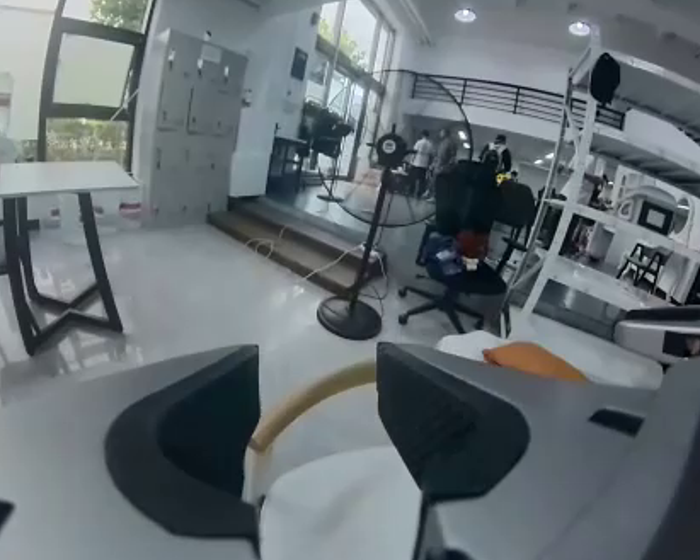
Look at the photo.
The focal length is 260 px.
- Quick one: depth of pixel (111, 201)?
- It's 1.97 meters away.
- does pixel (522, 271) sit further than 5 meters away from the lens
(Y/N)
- N
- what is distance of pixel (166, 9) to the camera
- Maybe 1.51 meters.
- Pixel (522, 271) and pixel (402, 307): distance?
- Close to 1.13 meters.
